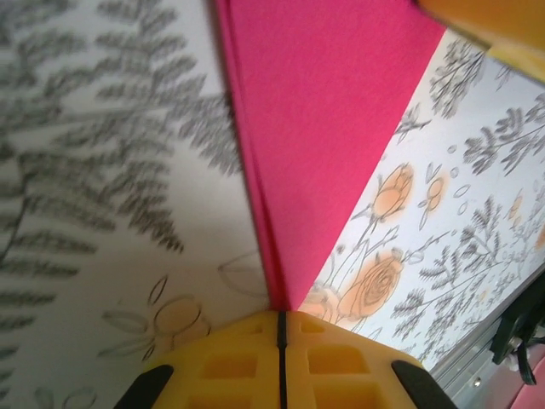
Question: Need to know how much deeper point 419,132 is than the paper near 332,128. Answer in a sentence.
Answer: Point 419,132 is farther from the camera than the paper near 332,128 by 2.3 centimetres.

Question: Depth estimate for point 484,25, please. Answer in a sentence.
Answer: In this image, the depth of point 484,25 is roughly 6.4 centimetres.

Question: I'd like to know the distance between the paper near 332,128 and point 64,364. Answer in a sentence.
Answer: The segment joining the paper near 332,128 and point 64,364 has a length of 7.3 centimetres.

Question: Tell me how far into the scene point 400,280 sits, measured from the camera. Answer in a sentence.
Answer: Relative to the camera, point 400,280 sits at a depth of 13.4 centimetres.

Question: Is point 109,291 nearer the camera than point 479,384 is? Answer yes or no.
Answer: yes

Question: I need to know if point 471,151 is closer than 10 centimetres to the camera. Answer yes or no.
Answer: no

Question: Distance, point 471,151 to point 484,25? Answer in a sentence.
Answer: The segment joining point 471,151 and point 484,25 has a length of 7.2 centimetres.

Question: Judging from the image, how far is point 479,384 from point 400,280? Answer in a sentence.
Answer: A string stretched from point 479,384 to point 400,280 would measure 29.5 centimetres.

